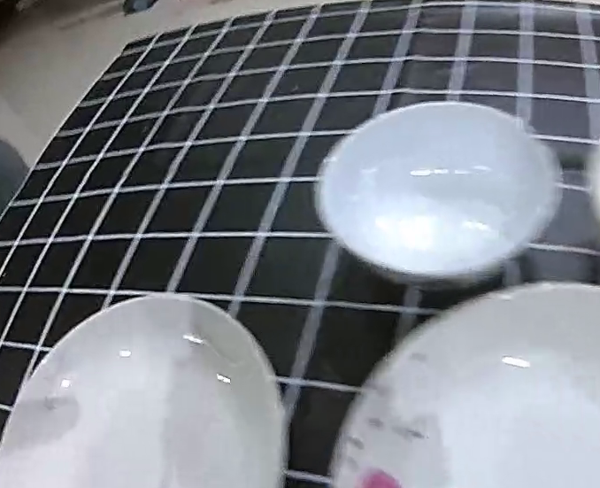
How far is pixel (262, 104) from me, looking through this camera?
Roughly 0.445 metres.

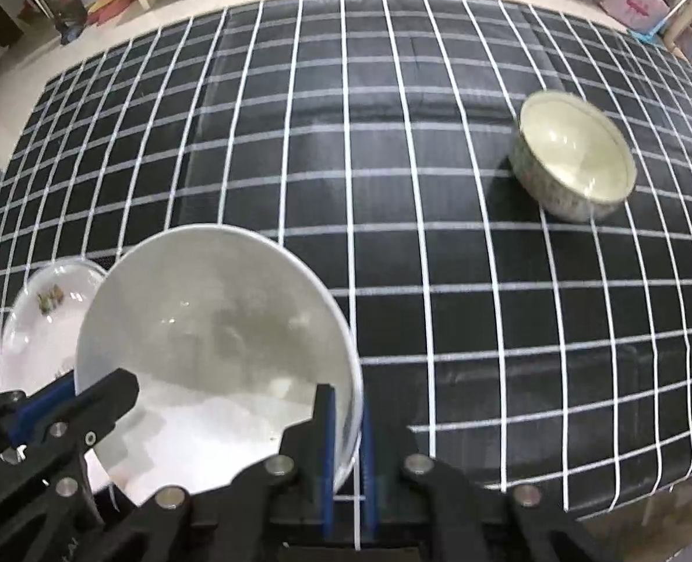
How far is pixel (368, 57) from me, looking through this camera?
Roughly 0.340 metres.

